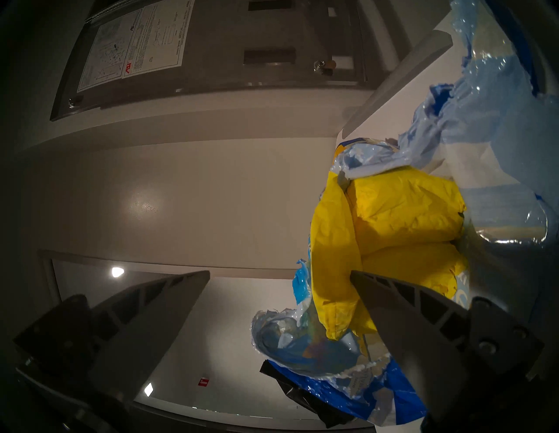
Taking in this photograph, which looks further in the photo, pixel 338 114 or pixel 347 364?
pixel 338 114

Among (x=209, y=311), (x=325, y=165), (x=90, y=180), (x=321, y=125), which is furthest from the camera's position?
(x=209, y=311)

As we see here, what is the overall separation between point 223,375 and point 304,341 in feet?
11.25

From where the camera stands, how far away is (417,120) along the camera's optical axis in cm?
9.8

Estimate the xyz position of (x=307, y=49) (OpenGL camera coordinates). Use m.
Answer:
(0.048, 0.281, -0.321)

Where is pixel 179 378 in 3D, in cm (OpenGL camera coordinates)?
(-148.5, -240.3, -276.0)

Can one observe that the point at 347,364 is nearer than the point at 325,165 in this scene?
Yes

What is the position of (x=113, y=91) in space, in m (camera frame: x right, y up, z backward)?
(-0.326, 0.248, -0.347)

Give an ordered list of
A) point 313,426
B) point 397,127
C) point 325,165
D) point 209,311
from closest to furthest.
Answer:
point 397,127 < point 325,165 < point 313,426 < point 209,311

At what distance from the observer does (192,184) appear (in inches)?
28.14

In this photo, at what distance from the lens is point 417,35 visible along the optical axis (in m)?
0.35

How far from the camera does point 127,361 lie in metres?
0.06

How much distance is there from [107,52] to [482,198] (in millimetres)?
644

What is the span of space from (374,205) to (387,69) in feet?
1.33

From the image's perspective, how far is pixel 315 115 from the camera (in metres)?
0.46

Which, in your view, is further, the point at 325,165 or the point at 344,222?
the point at 325,165

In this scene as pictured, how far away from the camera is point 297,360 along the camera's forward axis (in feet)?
0.45

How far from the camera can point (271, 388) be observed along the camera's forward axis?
2.69 metres

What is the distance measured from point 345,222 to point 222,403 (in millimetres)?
3962

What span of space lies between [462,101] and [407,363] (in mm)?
110

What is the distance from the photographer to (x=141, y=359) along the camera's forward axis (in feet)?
0.21

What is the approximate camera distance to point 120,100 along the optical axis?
0.35 m

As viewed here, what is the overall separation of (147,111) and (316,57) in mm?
353
